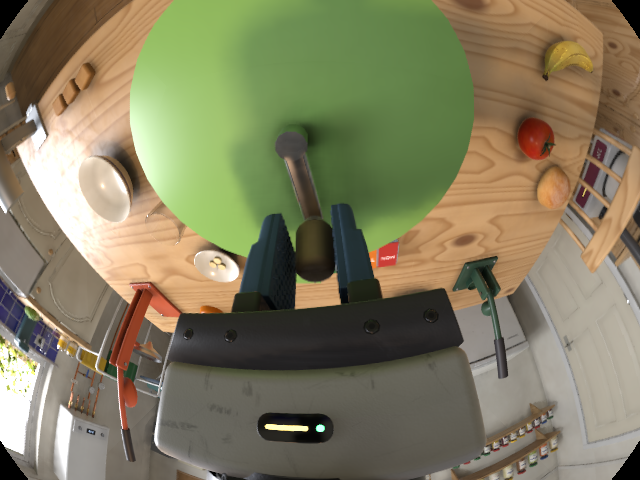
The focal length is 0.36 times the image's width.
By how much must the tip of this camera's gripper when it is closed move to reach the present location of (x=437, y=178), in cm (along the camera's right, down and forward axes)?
(8.6, -3.9, 0.8)

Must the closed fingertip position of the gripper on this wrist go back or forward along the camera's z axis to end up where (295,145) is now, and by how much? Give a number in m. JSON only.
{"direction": "back", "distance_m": 0.028}

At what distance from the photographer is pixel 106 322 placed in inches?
55.10

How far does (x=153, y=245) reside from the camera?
1.218ft

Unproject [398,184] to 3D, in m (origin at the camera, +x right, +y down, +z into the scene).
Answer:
(0.051, -0.036, 0.138)

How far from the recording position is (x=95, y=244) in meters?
0.36

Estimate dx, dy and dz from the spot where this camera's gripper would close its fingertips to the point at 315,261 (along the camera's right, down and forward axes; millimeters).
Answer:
(2, 13, -27)

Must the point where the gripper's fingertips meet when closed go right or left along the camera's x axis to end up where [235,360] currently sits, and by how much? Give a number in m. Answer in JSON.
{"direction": "left", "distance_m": 0.020}

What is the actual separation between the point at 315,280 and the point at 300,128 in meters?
0.08

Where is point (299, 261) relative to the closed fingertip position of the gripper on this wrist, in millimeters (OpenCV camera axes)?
(-5, 13, -25)

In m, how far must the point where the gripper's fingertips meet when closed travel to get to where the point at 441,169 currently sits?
0.10

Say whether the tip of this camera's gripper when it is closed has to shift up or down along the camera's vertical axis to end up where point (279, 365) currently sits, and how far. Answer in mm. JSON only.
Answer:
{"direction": "down", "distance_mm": 38}

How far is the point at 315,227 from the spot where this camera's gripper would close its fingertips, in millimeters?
14

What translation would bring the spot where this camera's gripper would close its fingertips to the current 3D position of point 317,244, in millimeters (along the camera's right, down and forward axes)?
(3, 5, -22)

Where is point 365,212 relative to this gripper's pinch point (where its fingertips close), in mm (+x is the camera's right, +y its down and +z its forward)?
(36, -16, 22)

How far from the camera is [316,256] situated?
10.4 centimetres

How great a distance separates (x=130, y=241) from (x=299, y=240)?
0.46 metres

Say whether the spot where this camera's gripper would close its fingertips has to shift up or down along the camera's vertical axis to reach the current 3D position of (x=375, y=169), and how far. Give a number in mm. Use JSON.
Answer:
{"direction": "up", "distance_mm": 39}

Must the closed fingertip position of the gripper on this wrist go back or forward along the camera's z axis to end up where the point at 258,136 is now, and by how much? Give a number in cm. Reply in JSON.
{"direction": "back", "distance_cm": 1.9}
